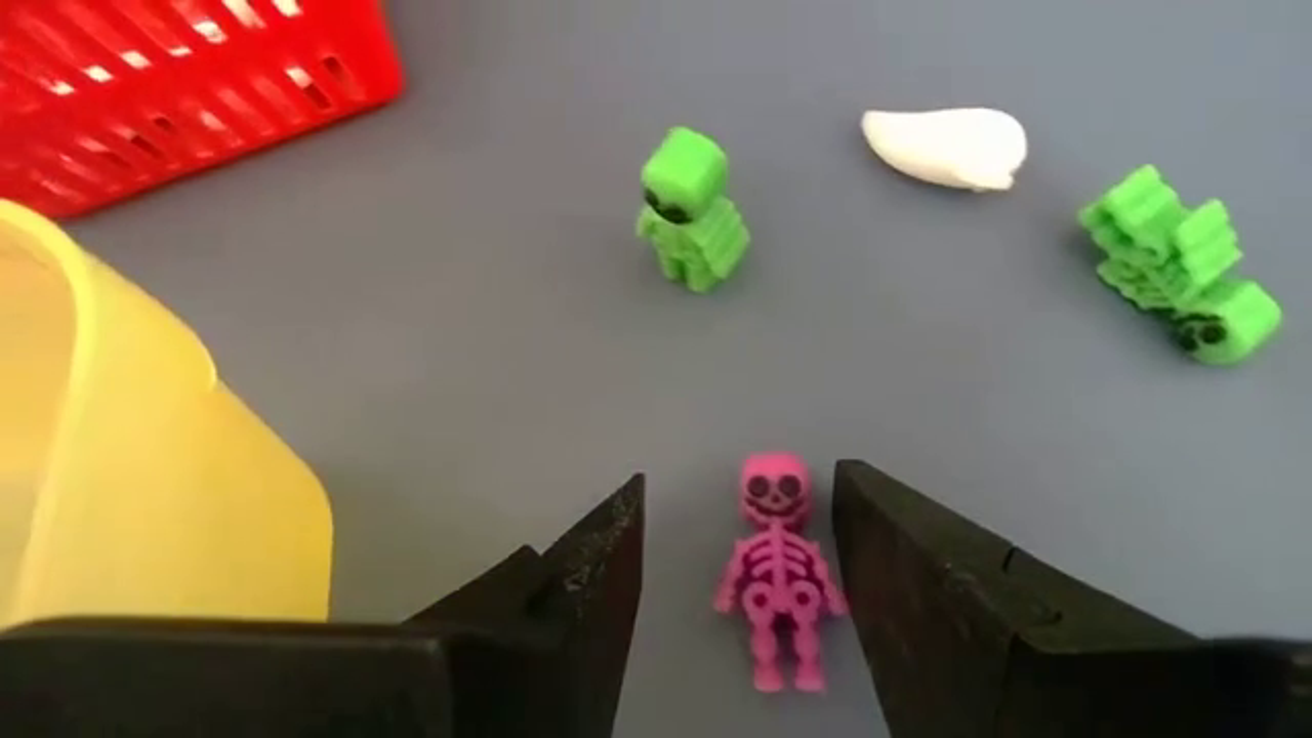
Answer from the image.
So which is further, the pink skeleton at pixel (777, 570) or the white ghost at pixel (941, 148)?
The more distant is the white ghost.
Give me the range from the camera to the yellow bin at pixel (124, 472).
It's roughly 6.6 centimetres from the lens.
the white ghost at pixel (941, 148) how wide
About 1.5 centimetres, judging by the image.
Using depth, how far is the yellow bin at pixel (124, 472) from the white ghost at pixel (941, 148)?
That's roughly 13.1 centimetres.
